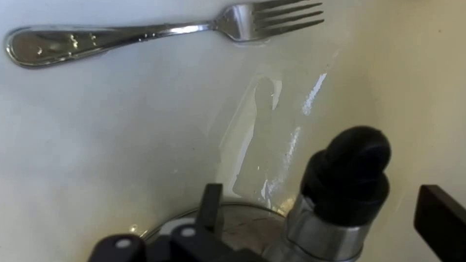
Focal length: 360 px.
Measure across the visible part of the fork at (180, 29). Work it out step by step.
Actual size ≈ 22.3 cm
Opposite edges: (6, 49), (320, 14)
Size in pixels = √((320 − 6)² + (49 − 14)²) = 316 px
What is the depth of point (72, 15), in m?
0.228
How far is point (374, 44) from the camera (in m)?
0.327
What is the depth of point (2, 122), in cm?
21.9
